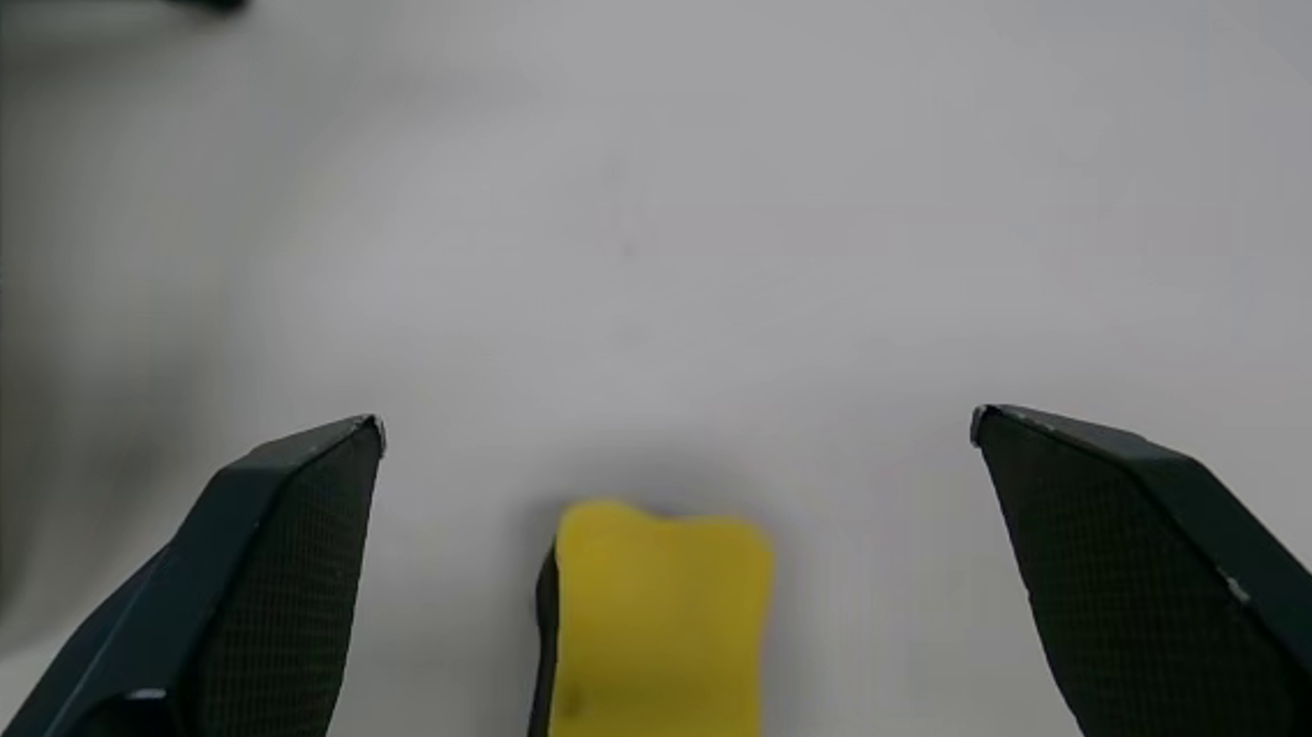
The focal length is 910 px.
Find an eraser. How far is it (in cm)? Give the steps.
Pixel: (652, 701)
Opposite edges: (536, 702), (760, 732)
Span in pixels = √((760 - 536)² + (732 - 702)²) = 226 px
Actual span ≈ 3.4 cm
Distance from the camera = focal length × actual span / span in pixels = 910 × 3.4 / 226 = 13.7 cm
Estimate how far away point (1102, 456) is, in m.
0.079
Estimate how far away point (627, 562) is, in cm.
14.2
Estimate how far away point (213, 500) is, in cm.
7.3
